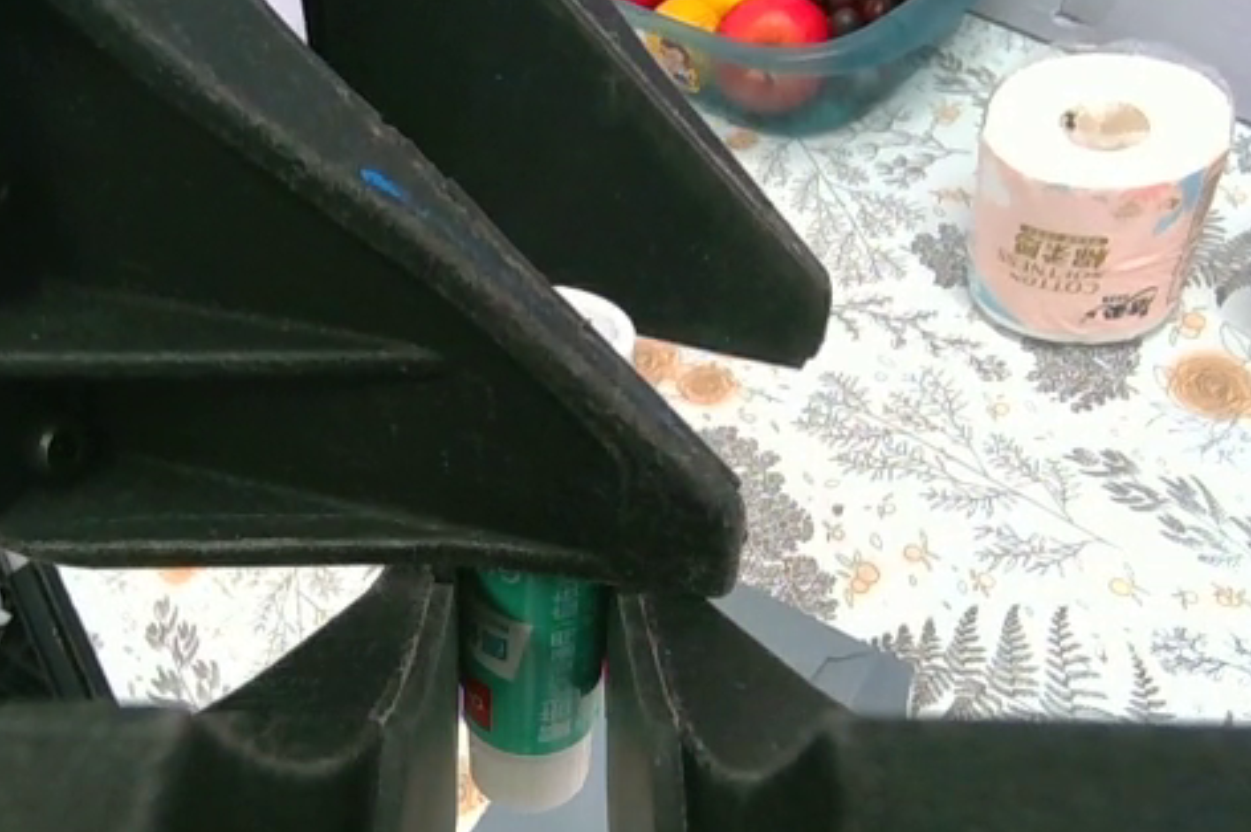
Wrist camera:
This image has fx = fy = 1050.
Is the toilet roll at [1101, 162] or is the green glue stick at [531, 626] the farther one from the camera?
the toilet roll
What's the actual width across the toilet roll at [1101, 162]?
about 101 millimeters
Next: overall length of the toilet roll at [1101, 162].
about 148 millimeters
